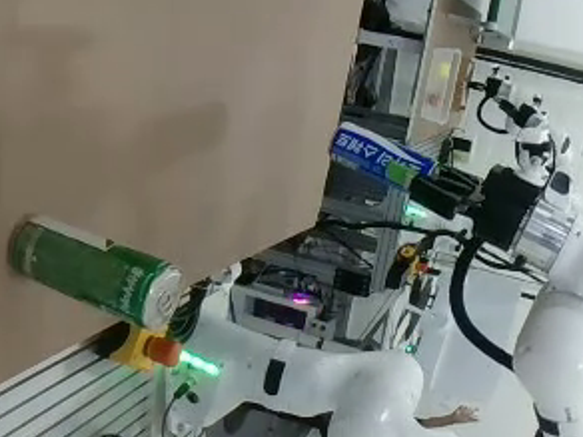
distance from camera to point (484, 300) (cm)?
Roughly 352.7 cm from the viewpoint.
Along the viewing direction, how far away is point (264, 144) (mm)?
About 966 mm from the camera.
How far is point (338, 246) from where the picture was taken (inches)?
It's about 122.6 in away.
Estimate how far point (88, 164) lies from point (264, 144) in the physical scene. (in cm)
The distance is about 37.9 cm.
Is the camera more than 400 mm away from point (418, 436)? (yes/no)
yes
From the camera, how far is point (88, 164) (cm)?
Estimated at 61.7 cm.
